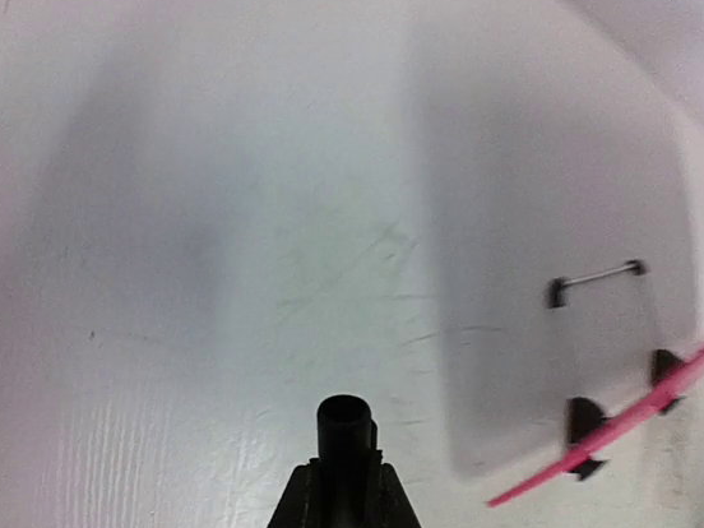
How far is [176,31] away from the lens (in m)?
0.250

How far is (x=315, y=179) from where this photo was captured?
27.3cm

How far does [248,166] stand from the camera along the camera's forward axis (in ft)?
0.845

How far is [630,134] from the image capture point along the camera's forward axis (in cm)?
42.9

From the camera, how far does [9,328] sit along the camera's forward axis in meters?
0.192

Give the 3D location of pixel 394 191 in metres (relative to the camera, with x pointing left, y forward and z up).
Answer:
(-0.029, 0.292, 0.049)

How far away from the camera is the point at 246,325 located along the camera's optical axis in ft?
0.804

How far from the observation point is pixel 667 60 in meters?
0.480

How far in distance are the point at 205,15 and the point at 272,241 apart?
170 mm

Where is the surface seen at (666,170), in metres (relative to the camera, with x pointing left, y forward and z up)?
(-0.411, 0.456, 0.121)

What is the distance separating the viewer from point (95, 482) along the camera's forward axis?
19.8 cm

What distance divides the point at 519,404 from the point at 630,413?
0.538 feet

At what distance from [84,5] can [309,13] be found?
0.549 ft

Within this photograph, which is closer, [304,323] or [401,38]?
[304,323]

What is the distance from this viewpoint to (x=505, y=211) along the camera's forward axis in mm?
328

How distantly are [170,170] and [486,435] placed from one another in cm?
28.3

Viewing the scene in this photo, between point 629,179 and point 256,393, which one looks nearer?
point 256,393

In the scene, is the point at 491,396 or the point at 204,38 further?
the point at 491,396

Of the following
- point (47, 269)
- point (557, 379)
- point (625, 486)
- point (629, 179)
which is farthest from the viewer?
point (629, 179)

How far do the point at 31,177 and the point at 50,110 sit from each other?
1.79 inches

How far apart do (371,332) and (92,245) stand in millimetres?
178

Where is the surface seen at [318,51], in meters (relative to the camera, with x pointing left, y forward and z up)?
(0.024, 0.287, 0.153)

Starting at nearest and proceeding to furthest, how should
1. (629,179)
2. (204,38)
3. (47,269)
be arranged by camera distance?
(47,269)
(204,38)
(629,179)
